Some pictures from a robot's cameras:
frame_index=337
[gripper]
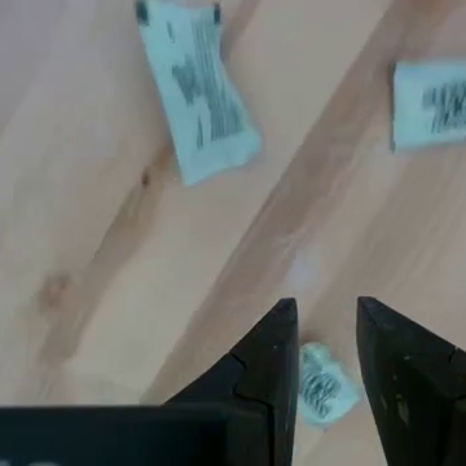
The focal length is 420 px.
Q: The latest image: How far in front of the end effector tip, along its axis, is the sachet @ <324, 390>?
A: Approx. 7.9 cm
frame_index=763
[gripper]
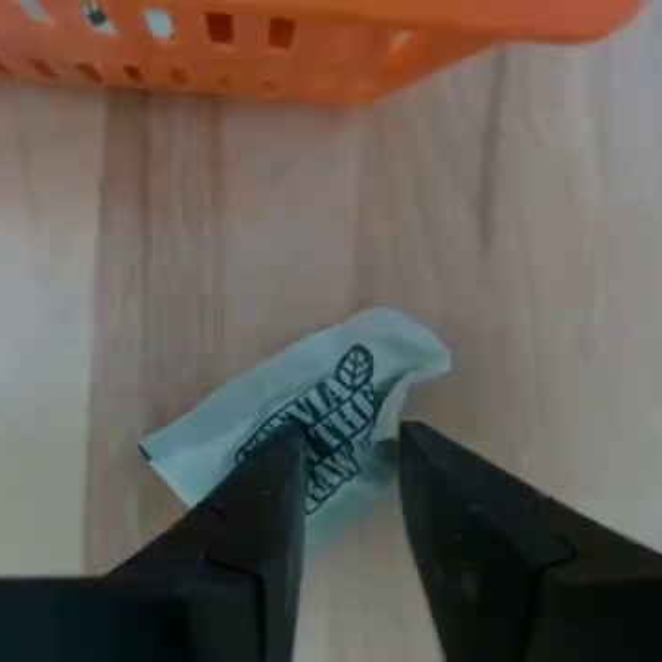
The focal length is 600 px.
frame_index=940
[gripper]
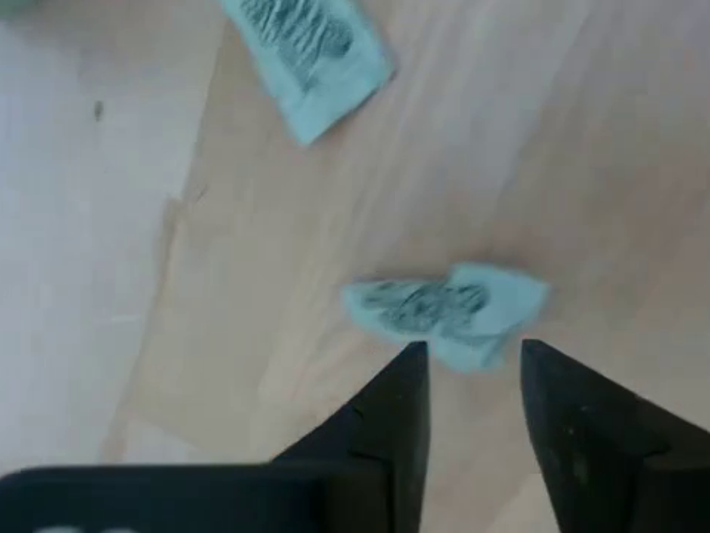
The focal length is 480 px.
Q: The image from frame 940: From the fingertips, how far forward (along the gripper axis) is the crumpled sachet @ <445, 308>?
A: Approx. 3.4 cm
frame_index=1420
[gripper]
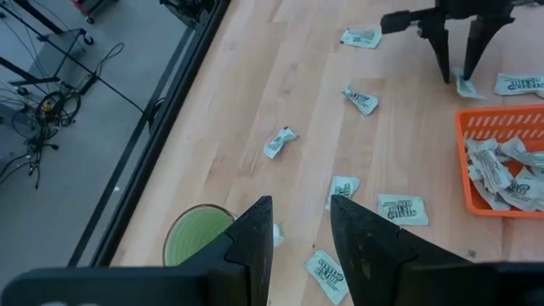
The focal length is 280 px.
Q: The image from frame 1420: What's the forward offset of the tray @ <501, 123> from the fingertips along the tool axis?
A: Approx. 19.1 cm
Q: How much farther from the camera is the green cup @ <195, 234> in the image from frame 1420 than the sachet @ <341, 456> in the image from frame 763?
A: 16.8 cm
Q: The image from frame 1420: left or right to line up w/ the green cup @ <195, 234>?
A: Left
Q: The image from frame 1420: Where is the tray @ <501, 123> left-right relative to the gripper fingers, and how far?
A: 23.4 cm to the right
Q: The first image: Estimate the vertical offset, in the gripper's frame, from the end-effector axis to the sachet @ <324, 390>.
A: 9.2 cm down
